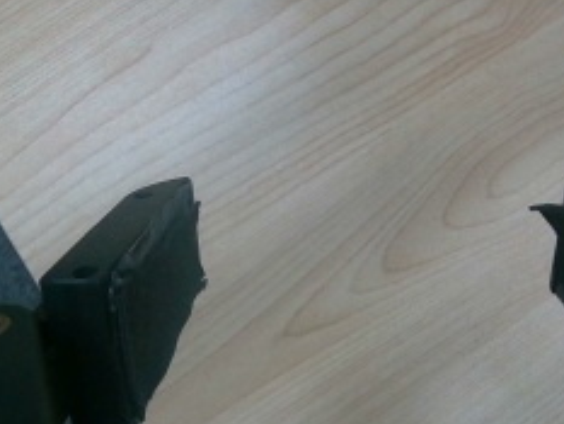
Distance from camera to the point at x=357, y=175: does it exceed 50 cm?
No.
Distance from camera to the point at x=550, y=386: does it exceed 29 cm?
No.
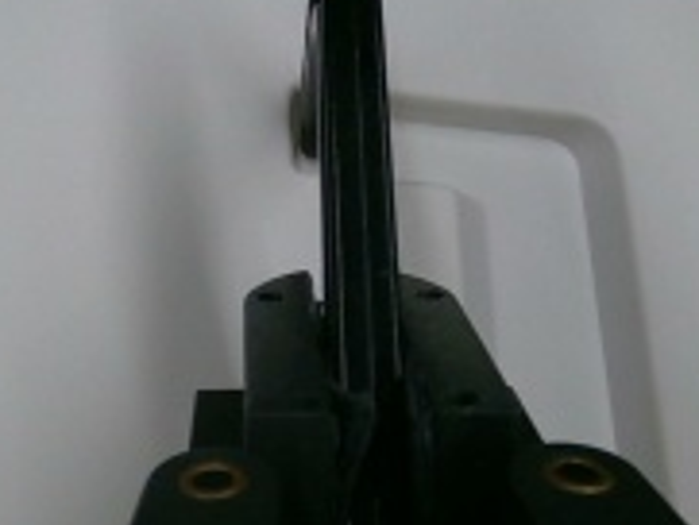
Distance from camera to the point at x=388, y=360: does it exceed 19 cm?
No.
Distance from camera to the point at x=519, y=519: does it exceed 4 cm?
Yes.
